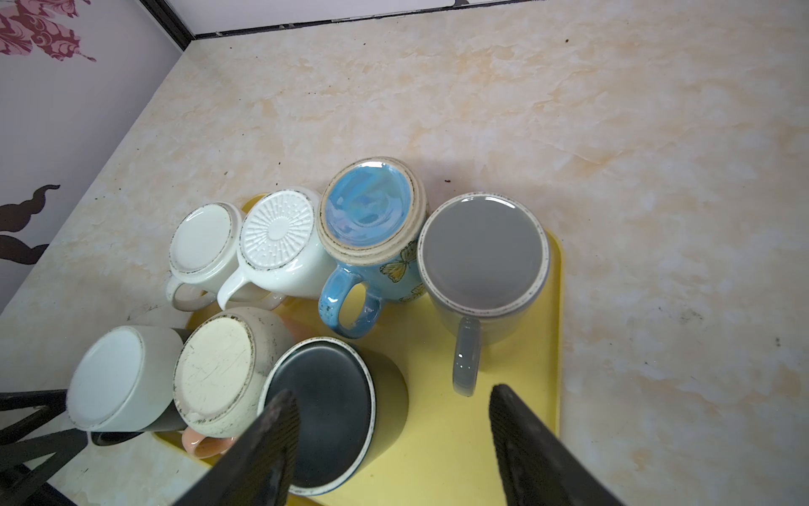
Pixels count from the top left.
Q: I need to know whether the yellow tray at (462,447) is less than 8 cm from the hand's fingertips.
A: no
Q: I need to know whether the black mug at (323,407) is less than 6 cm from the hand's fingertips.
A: no
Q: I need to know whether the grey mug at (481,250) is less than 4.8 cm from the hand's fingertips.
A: no
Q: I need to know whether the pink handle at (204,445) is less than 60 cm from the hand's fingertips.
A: yes
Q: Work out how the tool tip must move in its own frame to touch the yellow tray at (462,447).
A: 5.7 cm right; 15.2 cm down; 7.0 cm forward
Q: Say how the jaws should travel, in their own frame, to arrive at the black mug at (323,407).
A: 4.1 cm left; 7.8 cm down; 5.2 cm forward
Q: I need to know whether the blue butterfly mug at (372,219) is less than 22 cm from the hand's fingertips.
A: yes
